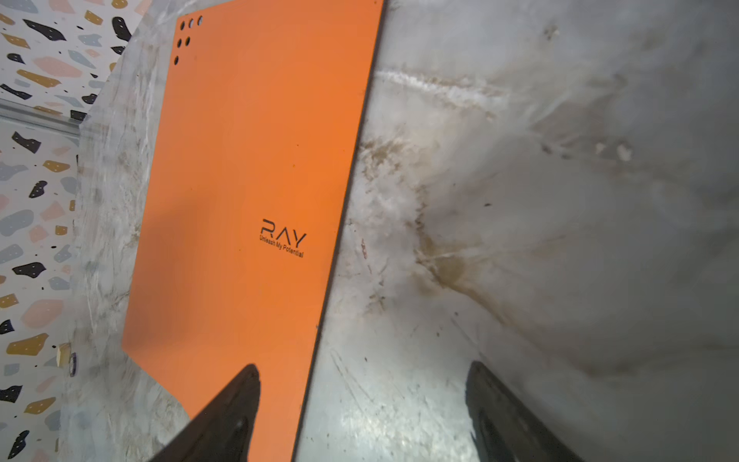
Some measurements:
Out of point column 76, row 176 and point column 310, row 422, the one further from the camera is point column 76, row 176.
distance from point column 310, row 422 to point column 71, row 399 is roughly 0.638 m
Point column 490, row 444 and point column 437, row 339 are 0.034 m apart.
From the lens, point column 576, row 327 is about 0.080 m away.
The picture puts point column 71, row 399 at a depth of 0.472 m.
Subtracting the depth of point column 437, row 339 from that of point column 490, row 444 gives -0.024 m.
